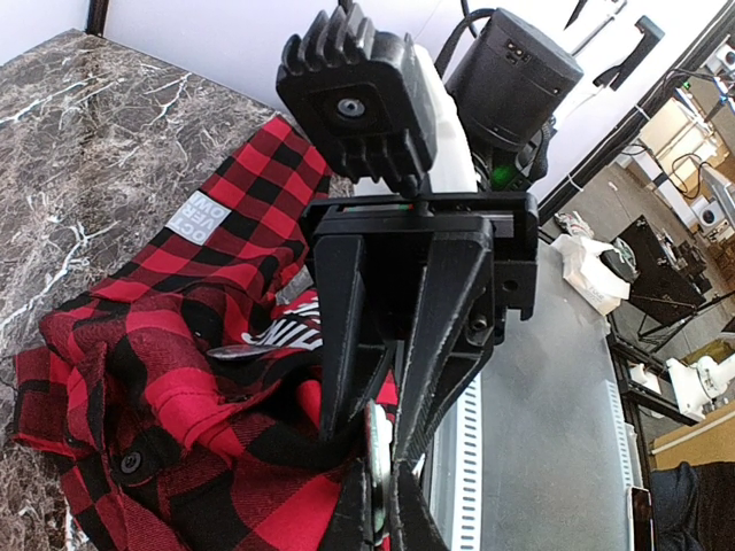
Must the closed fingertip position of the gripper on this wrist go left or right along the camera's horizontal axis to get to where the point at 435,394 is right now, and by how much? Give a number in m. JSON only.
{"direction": "right", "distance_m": 0.026}

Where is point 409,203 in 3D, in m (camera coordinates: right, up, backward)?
(0.020, 0.029, -0.160)

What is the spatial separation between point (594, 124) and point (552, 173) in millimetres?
132

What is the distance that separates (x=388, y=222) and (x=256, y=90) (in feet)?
2.088

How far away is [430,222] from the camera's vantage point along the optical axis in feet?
0.474

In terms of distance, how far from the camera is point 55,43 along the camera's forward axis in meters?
0.463

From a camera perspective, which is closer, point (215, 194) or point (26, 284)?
point (26, 284)

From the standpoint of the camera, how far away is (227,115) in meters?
0.556

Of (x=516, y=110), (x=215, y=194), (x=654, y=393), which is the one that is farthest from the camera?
(x=654, y=393)

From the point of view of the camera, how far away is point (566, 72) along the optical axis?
0.151 m

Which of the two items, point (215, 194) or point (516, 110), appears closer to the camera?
point (516, 110)

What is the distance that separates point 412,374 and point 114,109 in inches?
22.02

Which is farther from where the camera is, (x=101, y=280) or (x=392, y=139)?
(x=101, y=280)

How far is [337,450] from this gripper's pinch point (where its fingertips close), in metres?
0.031

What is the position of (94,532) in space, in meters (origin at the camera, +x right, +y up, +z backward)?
(-0.190, -0.184, -0.193)

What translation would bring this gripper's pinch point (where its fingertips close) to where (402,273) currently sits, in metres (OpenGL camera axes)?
(0.014, 0.054, -0.066)

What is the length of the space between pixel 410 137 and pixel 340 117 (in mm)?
22

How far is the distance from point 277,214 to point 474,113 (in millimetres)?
336

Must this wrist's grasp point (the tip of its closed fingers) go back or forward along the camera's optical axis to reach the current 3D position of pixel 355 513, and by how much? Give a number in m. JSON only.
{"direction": "back", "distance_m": 0.023}

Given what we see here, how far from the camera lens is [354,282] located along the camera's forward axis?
0.141m

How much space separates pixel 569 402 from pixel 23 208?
781 mm

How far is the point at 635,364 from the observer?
2.327 feet

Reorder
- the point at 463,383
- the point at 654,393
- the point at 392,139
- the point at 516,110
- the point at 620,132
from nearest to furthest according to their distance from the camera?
the point at 392,139, the point at 463,383, the point at 516,110, the point at 620,132, the point at 654,393

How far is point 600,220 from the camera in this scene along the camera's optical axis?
11.467 feet

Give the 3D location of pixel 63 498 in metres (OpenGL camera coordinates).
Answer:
(-0.226, -0.171, -0.206)

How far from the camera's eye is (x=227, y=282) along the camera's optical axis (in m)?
0.355

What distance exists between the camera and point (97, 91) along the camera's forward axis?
45.2cm
